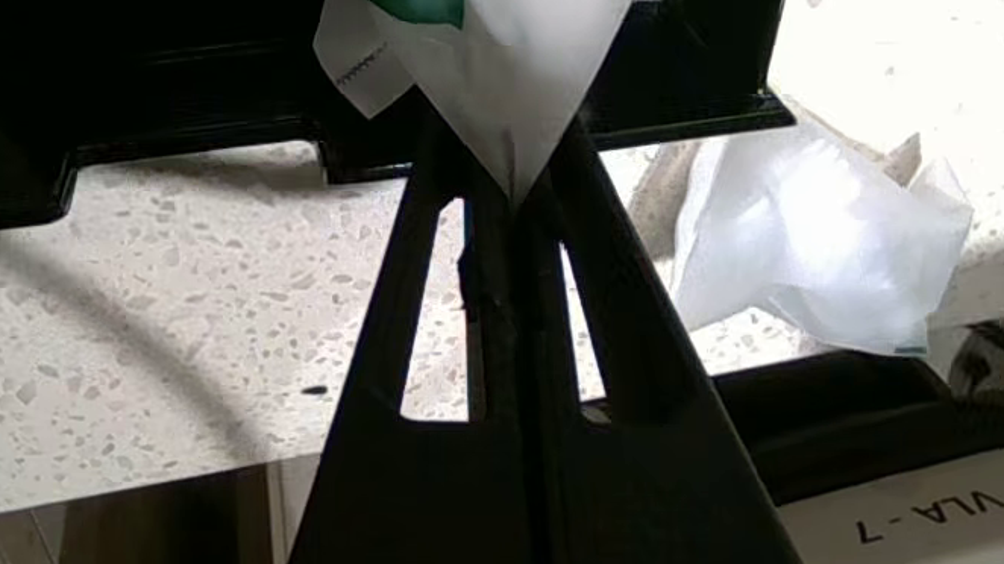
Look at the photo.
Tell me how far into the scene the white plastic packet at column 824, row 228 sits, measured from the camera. The depth of the white plastic packet at column 824, row 228 is 224 mm.
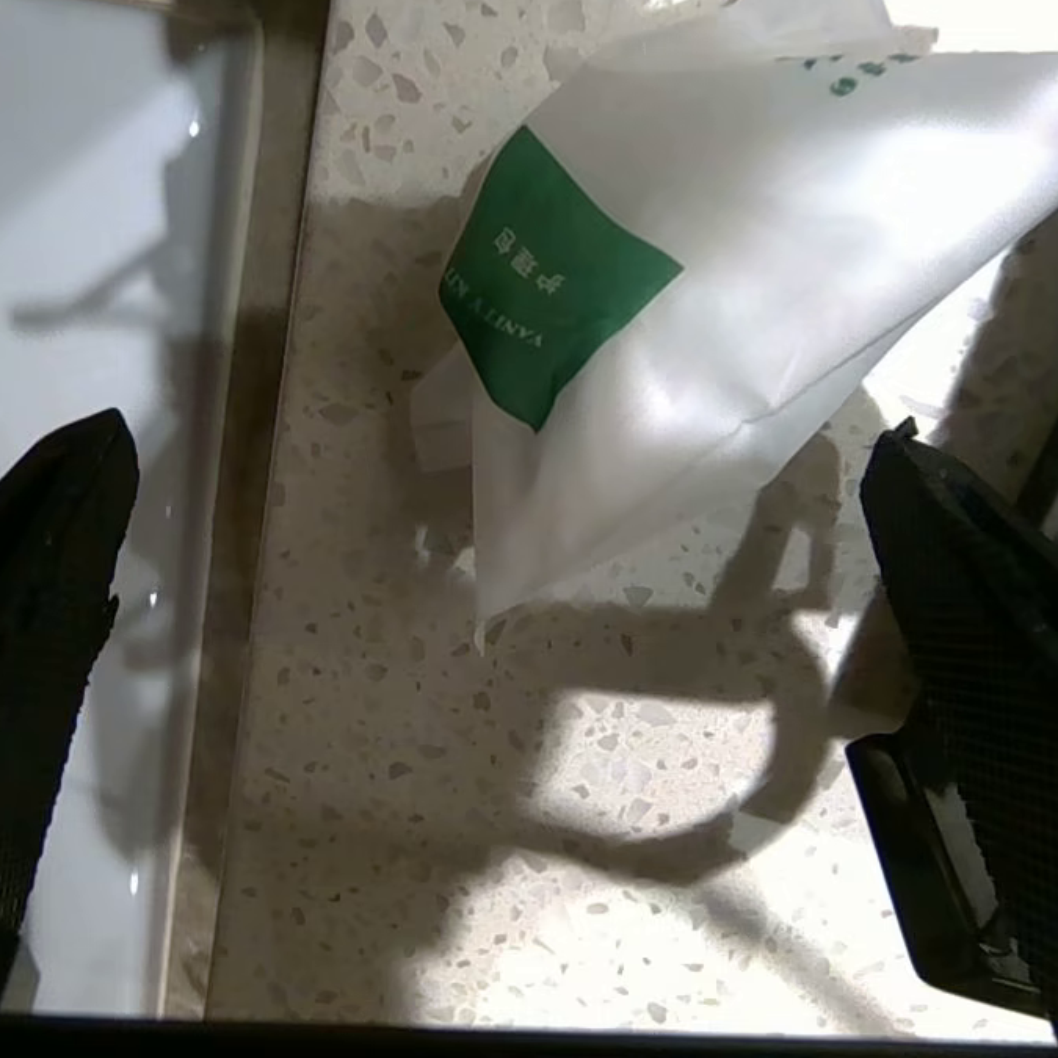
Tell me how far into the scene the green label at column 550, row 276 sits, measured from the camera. The depth of the green label at column 550, row 276 is 115 mm.
